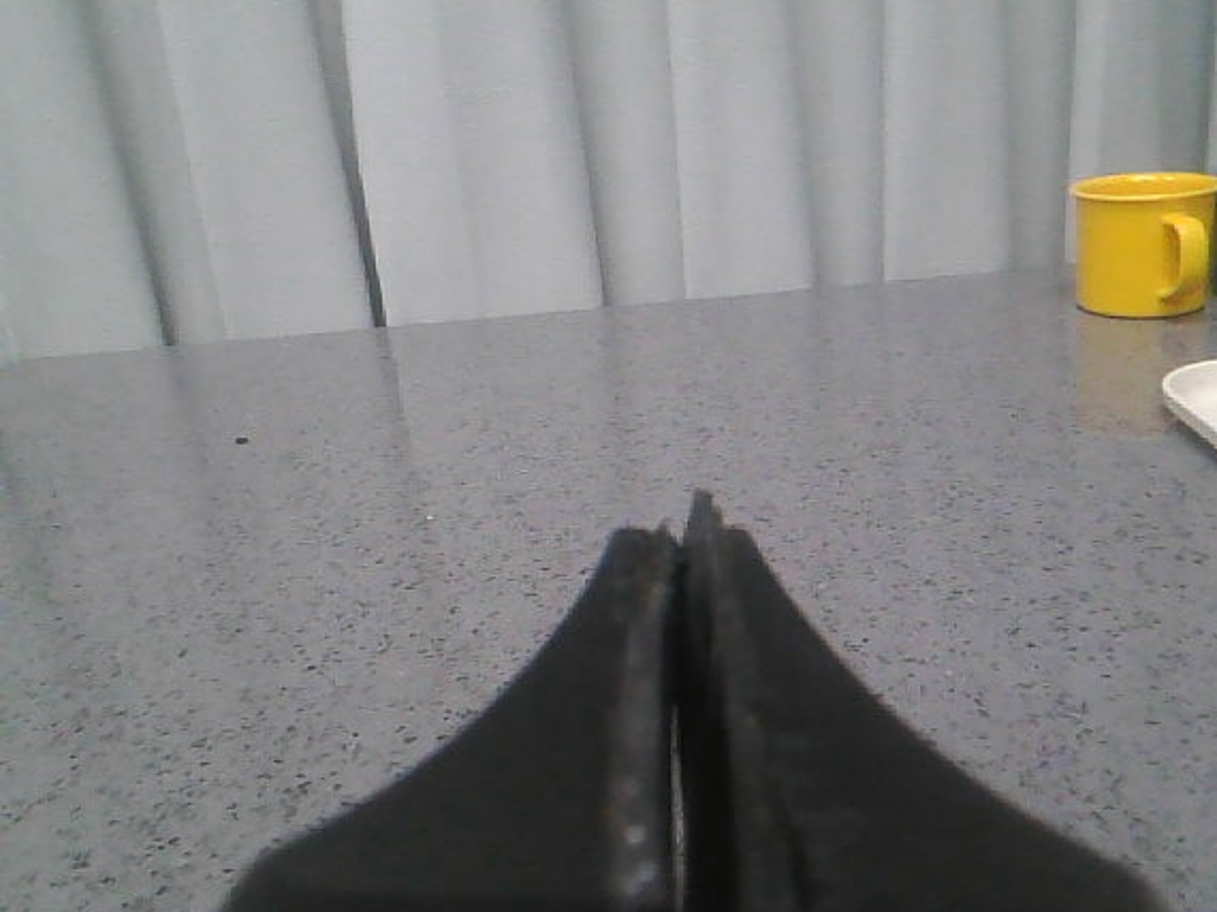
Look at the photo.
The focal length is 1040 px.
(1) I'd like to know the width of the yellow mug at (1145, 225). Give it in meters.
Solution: About 0.067 m across.
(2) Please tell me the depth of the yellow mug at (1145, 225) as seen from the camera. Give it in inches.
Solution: Around 21.6 in.
